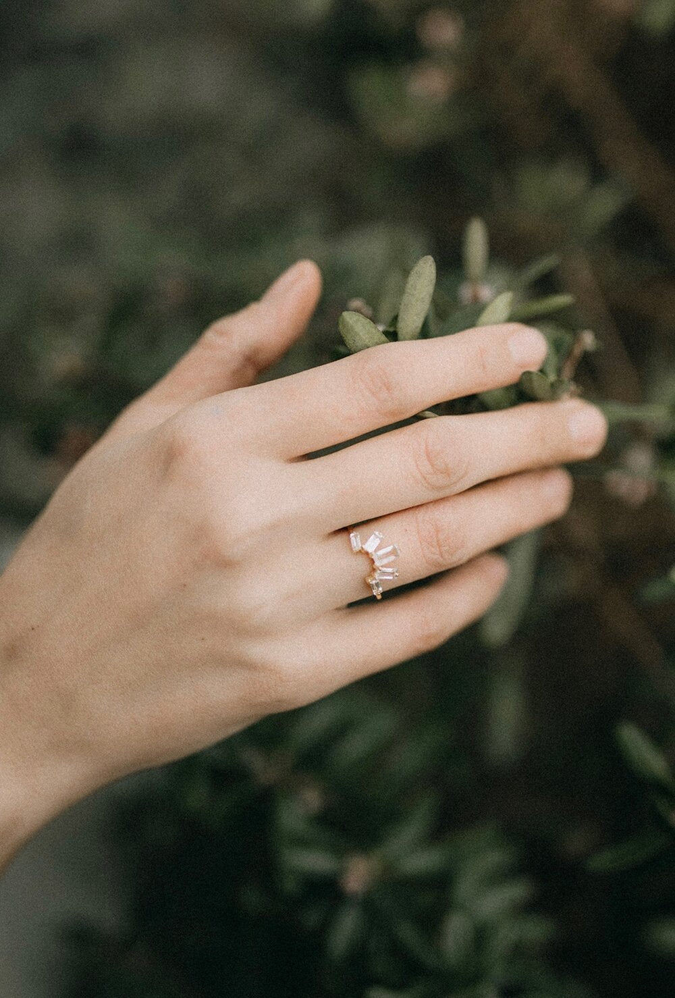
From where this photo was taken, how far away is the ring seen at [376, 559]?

0.219 metres

